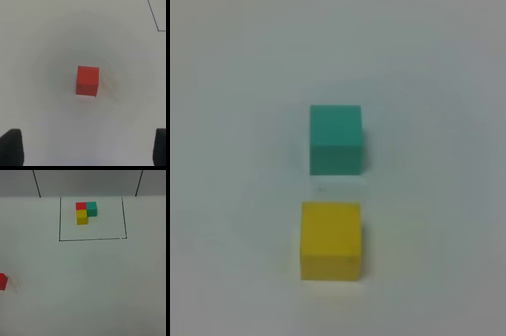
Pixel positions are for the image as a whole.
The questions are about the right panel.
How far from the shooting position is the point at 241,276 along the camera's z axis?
38.0 centimetres

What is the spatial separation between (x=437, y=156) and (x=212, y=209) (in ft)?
0.608

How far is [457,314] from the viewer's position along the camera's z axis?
373 mm

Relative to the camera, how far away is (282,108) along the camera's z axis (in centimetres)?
47.8

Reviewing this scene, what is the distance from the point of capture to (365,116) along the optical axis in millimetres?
478

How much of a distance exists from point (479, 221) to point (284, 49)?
24.4 cm

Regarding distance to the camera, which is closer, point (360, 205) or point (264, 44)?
point (360, 205)

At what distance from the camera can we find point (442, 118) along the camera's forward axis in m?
0.480

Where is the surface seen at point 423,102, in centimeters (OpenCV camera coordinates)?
(7.6, -5.8, 49.1)

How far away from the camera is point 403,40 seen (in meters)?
0.540

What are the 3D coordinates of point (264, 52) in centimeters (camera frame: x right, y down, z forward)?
(-7.0, -11.0, 52.1)

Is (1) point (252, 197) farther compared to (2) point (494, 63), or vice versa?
(2) point (494, 63)

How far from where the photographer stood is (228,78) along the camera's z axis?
0.498m

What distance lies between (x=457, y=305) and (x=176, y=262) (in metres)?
0.194

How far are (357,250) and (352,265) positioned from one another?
0.013 meters

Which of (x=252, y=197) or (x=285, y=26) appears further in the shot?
(x=285, y=26)

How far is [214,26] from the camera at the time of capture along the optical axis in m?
0.541

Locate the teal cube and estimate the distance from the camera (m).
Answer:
[337, 139], 0.412 m
